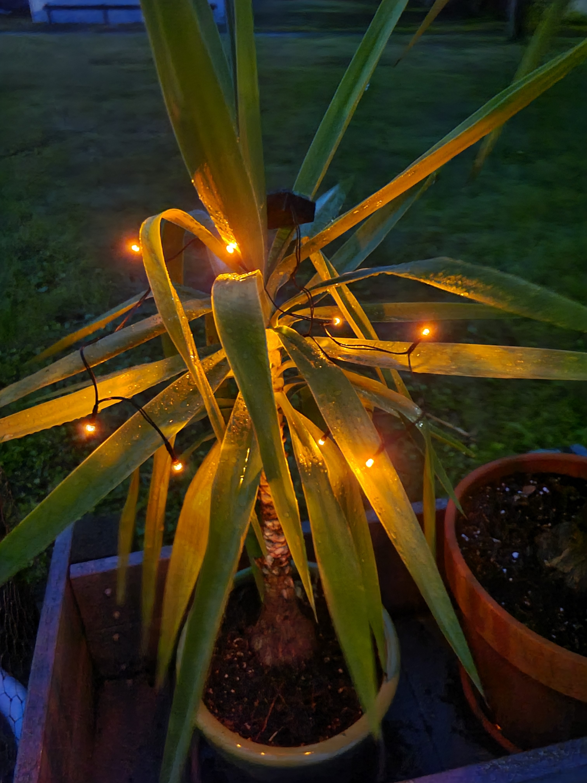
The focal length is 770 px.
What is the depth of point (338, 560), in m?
0.82
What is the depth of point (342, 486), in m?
0.95
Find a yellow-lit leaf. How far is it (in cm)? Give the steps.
Position in the image: (185, 556)
Edge pixels: (157, 680), (216, 443)
Span in the image = √((216 − 157)² + (680 − 443)²) = 244 px
Physical span ≈ 29.8 cm
Depth = focal length × physical span ÷ span in the image = 770 × 29.8 ÷ 244 = 94.0 cm
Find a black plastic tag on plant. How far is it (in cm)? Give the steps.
Position in the image: (289, 210)
Edge pixels: (267, 210), (315, 210)
Span in the image = 315 − 267 = 48 px
Physical span ≈ 5.6 cm
Depth = focal length × physical span ÷ span in the image = 770 × 5.6 ÷ 48 = 89.8 cm
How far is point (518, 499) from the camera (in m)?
1.28
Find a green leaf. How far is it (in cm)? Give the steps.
Position in the image: (375, 480)
Edge pixels: (285, 326), (479, 687)
Span in the image = √((479 − 285)² + (687 − 326)²) = 410 px
Physical span ≈ 43.1 cm
Depth = focal length × physical span ÷ span in the image = 770 × 43.1 ÷ 410 = 80.9 cm
